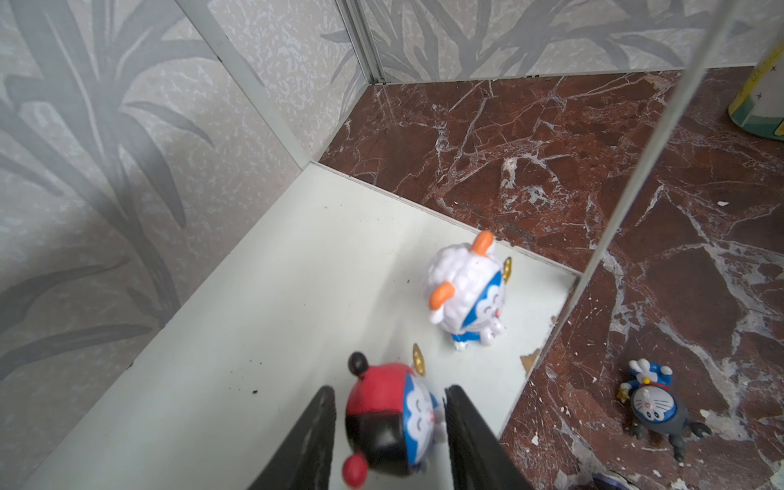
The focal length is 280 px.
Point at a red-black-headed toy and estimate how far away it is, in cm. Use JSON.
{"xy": [382, 419], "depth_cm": 7.6}
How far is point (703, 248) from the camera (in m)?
0.249
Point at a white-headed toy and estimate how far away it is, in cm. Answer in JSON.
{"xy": [460, 292], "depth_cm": 8.8}
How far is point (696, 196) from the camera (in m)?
0.272
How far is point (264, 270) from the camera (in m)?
0.182
